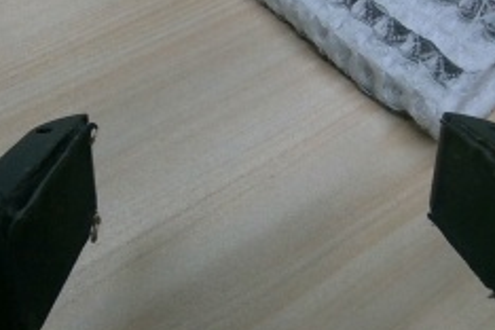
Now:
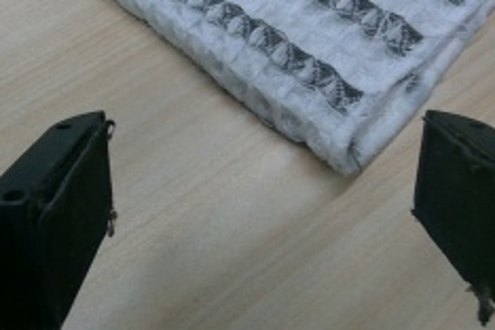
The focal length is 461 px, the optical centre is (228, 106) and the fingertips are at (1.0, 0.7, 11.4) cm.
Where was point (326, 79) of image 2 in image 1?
[426, 54]
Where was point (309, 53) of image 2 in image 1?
[410, 29]
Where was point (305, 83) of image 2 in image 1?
[408, 56]
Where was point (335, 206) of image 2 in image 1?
[424, 179]
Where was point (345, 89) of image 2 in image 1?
[445, 66]
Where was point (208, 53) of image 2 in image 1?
[313, 19]
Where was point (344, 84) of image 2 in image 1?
[445, 60]
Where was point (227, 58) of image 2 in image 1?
[333, 24]
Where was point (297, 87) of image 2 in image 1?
[400, 59]
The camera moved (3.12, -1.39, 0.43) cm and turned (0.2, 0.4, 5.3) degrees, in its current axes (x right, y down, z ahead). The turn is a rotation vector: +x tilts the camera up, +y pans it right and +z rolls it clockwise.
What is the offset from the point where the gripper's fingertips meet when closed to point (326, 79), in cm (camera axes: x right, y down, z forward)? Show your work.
Same point in image 1: (426, 54)
Lens distortion: small
Corrected for the turn = (426, 54) rotated by (-0.2, -0.4, -5.3) degrees = (417, 38)
Parallax in x = 417 − 326 = 91 px
Pixels from centre = 417 − 228 = 189 px
Depth = (focal length × move right − pixels from centre × move ahead) ÷ parallax = (461 × 3.12 − 189 × 0.43) ÷ 91 = (1438.32 − 81.27) ÷ 91 = 1357.05 ÷ 91 = 14.9 cm
Right of the camera = (x − centre x) × depth ÷ focal length = (326 − 228) × 14.9 ÷ 461 = 3.2 cm
Down from the camera = (y − centre y) × depth ÷ focal length = (79 − 106) × 14.9 ÷ 461 = -0.9 cm
From the fingertips = (right, down, depth) − fingertips = (3.2, -0.9, 14.9) − (1.0, 0.7, 11.4) = (2.2, -1.6, 3.5) cm
If I closed now, would that point be between the fingertips? no
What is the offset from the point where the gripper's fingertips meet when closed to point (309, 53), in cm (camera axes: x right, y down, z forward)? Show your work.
Same point in image 1: (410, 29)
Lens distortion: small
Corrected for the turn = (410, 29) rotated by (-0.2, -0.4, -5.3) degrees = (398, 15)
Parallax in x = 398 − 309 = 89 px
Pixels from centre = 398 − 228 = 170 px
Depth = (focal length × move right − pixels from centre × move ahead) ÷ parallax = (461 × 3.12 − 170 × 0.43) ÷ 89 = (1438.32 − 73.1) ÷ 89 = 1365.22 ÷ 89 = 15.3 cm
Right of the camera = (x − centre x) × depth ÷ focal length = (309 − 228) × 15.3 ÷ 461 = 2.7 cm
Down from the camera = (y − centre y) × depth ÷ focal length = (53 − 106) × 15.3 ÷ 461 = -1.8 cm
From the fingertips = (right, down, depth) − fingertips = (2.7, -1.8, 15.3) − (1.0, 0.7, 11.4) = (1.7, -2.5, 3.9) cm
If I closed now, would that point be between the fingertips? no
